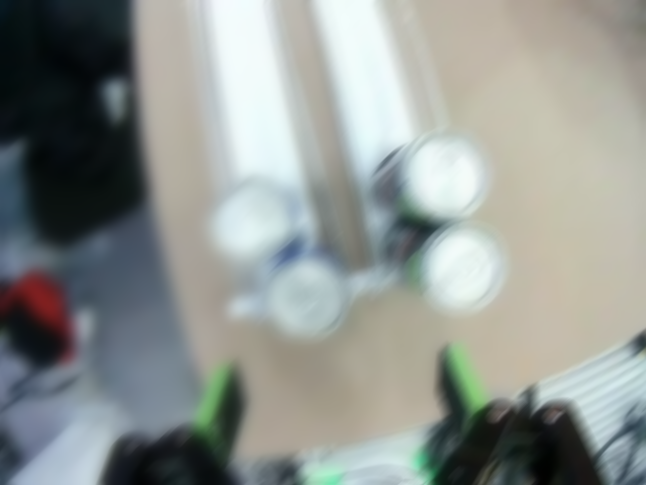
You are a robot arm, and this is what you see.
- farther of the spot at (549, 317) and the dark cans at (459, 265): The spot at (549, 317)
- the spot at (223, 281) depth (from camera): 35.3 cm
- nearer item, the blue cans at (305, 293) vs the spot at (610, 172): The blue cans at (305, 293)
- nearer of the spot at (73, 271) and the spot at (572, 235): The spot at (572, 235)
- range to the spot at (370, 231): 34.9 cm
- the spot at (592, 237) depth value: 36.6 cm
